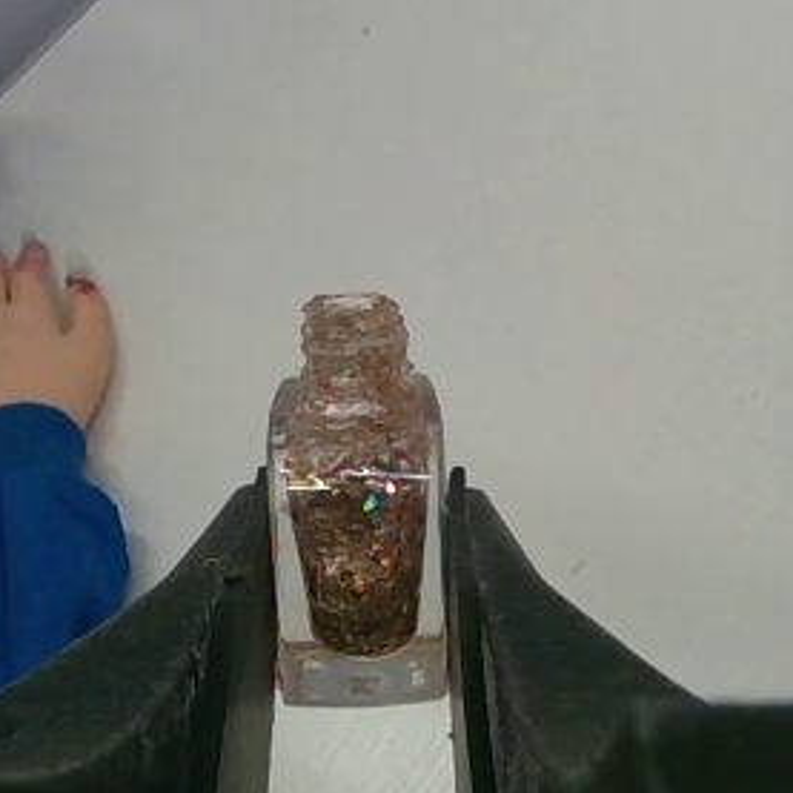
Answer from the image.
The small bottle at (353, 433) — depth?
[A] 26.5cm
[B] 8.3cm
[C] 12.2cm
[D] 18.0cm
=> [C] 12.2cm
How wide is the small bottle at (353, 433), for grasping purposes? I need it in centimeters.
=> 1.8cm
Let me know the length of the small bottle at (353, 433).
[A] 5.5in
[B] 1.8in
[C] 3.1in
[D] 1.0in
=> [B] 1.8in
